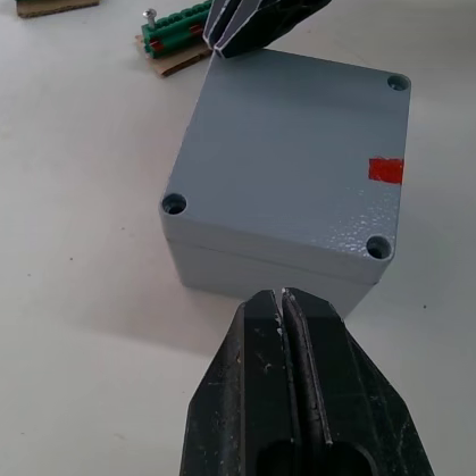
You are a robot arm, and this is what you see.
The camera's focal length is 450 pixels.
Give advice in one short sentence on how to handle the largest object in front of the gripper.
Grip the grey box firmly by opposite sides and keep it level while lifting it.

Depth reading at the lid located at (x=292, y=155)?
~0.141 meters

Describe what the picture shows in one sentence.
A grey box with recessed corner holes and a red mark on its top sits on a pale surface between dark gripper fingers, with a green object on a piece of brown board behind it.

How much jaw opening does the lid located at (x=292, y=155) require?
~0.070 meters

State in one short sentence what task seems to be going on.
A gripper seems to be reaching towards a grey box on a table, perhaps to grasp it.

